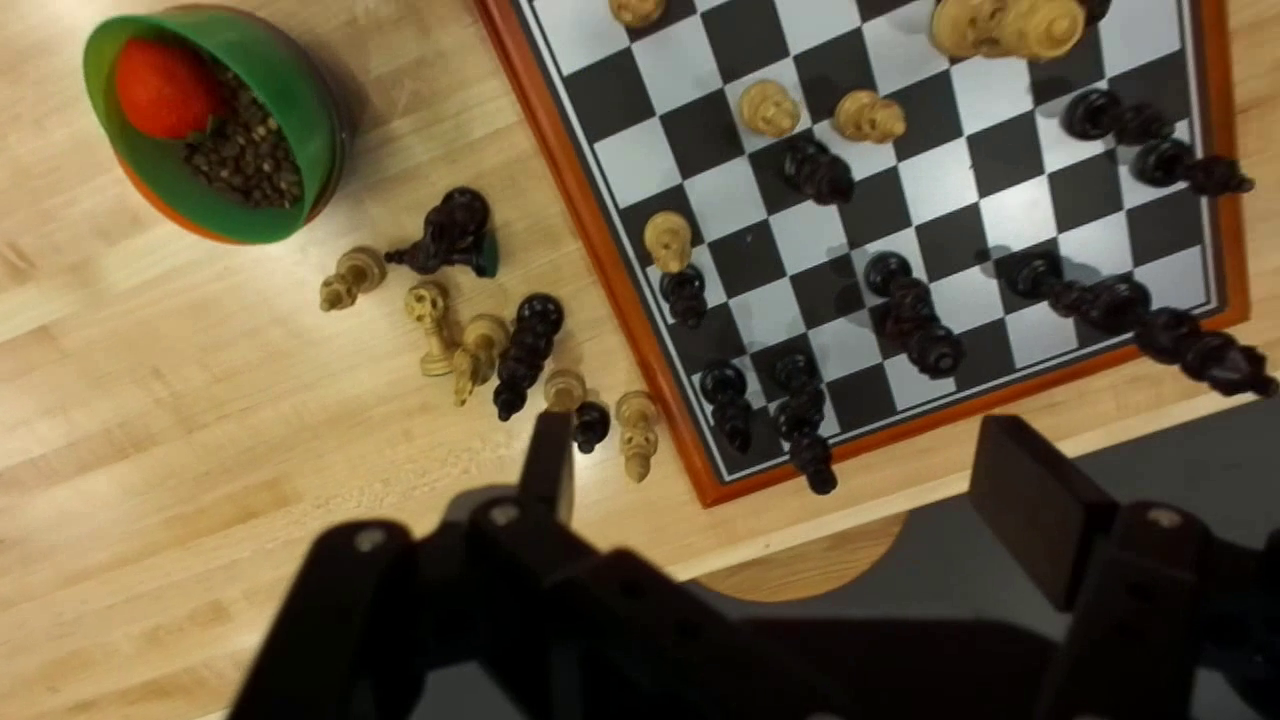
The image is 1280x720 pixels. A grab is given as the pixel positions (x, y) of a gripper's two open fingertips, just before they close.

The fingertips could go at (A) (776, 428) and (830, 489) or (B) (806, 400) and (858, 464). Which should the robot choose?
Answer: A

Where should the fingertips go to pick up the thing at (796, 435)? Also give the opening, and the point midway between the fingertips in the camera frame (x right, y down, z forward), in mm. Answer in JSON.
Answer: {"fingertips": [[769, 459], [851, 447]], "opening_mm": 50, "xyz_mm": [103, 57, 447]}

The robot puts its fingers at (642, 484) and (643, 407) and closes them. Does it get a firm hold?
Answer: Yes

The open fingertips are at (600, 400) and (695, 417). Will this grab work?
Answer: No

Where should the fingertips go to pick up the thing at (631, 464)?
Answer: [[597, 446], [680, 445]]

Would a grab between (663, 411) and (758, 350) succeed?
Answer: No

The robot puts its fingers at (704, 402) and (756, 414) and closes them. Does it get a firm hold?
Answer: Yes

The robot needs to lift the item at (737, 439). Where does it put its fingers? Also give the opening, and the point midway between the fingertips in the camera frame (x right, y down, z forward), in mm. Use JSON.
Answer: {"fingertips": [[696, 416], [766, 402]], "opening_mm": 43, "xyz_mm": [53, 29, 438]}

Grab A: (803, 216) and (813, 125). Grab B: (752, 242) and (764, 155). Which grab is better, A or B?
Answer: A

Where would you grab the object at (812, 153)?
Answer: [[787, 204], [843, 135]]

